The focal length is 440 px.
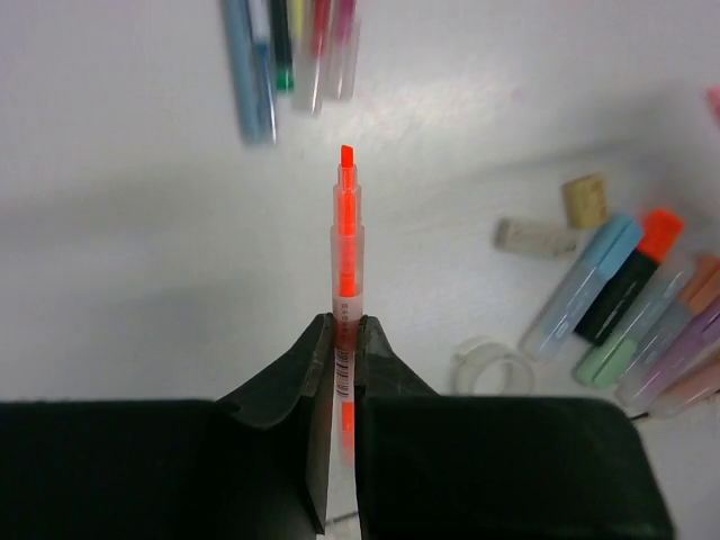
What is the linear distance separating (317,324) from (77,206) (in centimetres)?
17.8

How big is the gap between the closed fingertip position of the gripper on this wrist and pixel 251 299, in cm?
12.9

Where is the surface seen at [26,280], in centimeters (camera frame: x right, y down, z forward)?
(-18.2, 0.3, 23.5)

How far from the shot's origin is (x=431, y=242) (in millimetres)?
279

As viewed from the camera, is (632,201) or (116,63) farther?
(632,201)

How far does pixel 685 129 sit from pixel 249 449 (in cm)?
36.5

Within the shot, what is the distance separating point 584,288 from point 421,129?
15.6 centimetres

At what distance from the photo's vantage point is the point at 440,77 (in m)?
0.26

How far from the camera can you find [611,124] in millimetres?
287

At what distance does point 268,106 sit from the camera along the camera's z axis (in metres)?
0.24

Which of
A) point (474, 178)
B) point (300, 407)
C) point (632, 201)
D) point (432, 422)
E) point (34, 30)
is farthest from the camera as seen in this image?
point (632, 201)

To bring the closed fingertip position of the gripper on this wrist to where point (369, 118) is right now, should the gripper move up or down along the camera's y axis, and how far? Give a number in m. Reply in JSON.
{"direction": "up", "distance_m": 0.107}

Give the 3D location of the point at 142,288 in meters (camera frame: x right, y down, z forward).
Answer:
(-0.126, 0.007, 0.248)

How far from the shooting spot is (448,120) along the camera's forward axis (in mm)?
264

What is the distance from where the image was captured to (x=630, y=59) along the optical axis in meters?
0.28

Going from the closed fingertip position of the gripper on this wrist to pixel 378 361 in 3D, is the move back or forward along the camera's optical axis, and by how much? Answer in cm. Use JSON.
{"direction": "back", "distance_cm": 4.9}

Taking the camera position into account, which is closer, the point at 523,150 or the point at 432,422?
the point at 432,422

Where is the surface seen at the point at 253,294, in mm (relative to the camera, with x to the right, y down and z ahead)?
(-65, 11, 263)

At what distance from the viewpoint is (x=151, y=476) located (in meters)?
0.03

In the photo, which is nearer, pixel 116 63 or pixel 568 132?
pixel 116 63

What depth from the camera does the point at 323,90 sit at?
0.800 ft

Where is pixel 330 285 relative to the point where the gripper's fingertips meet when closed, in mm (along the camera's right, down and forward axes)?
(-14, -10, 122)

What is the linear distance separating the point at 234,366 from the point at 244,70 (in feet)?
0.56

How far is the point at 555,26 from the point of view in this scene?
0.867 feet

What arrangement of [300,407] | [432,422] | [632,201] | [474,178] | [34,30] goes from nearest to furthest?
1. [432,422]
2. [300,407]
3. [34,30]
4. [474,178]
5. [632,201]

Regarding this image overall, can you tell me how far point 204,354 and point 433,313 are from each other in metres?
0.15

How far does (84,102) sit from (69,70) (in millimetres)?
16
